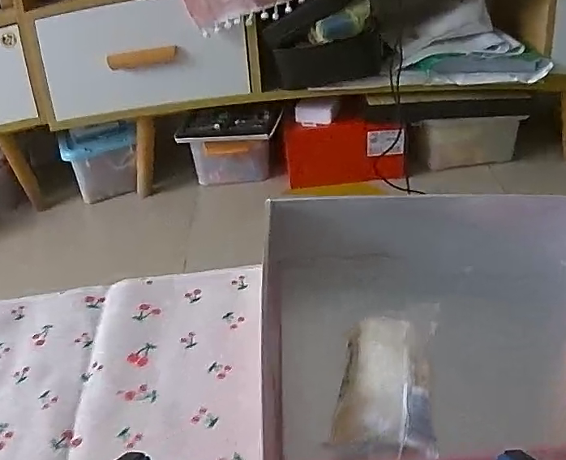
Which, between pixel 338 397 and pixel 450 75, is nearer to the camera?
pixel 338 397

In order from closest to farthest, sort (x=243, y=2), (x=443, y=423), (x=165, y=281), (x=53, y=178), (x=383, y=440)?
(x=383, y=440)
(x=443, y=423)
(x=165, y=281)
(x=243, y=2)
(x=53, y=178)

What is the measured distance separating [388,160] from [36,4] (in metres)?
0.71

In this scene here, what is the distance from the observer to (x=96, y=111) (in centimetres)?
104.6

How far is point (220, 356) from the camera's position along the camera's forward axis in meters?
0.33

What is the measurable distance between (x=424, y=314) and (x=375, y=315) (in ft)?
0.10

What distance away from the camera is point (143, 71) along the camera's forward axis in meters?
1.01

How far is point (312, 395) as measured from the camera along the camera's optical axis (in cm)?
29.7

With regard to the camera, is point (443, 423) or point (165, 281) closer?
point (443, 423)

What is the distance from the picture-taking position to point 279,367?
0.30 m

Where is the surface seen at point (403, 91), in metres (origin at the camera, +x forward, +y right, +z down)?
(1.055, 0.211, -0.253)

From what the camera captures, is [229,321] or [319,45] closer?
[229,321]

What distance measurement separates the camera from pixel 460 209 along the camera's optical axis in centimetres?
37.2

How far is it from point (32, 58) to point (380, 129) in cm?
64.1

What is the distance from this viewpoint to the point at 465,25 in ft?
3.42

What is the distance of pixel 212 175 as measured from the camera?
1.17 m

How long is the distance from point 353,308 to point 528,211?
13.5cm

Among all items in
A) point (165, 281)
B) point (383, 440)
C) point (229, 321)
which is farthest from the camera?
point (165, 281)

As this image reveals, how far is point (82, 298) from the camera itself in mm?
381

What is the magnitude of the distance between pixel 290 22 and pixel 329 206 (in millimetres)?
688

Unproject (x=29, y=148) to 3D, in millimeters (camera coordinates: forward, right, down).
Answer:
(1146, -512, -176)

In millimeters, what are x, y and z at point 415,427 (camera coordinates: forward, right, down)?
(236, 55, 81)

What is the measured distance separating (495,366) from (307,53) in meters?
0.79
